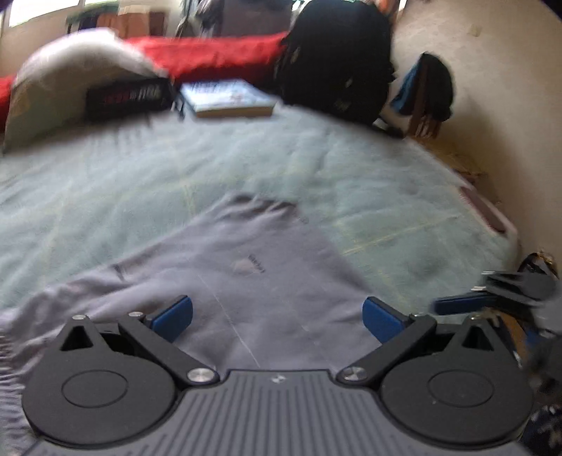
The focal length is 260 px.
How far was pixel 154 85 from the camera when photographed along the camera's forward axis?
47.4cm

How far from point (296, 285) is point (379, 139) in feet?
1.902

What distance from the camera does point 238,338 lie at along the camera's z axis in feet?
0.524

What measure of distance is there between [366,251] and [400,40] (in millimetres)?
2031

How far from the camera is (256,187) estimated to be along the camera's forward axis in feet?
1.047

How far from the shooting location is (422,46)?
1259 mm

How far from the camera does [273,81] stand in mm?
733

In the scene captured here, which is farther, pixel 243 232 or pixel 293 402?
pixel 243 232

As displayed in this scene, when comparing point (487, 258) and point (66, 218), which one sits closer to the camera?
point (66, 218)

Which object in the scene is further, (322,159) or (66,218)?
(322,159)

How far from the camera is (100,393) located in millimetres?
45

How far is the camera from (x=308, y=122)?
57.3 centimetres

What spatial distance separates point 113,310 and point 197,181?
201mm

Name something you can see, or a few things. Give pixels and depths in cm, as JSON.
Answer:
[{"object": "grey garment", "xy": [246, 281], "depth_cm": 20.0}]

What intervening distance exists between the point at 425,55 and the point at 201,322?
1456mm

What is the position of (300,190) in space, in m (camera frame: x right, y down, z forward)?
(0.029, -0.059, 0.334)

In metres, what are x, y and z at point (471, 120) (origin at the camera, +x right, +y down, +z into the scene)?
(1.202, -0.724, 1.180)

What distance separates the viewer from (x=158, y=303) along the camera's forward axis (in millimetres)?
157
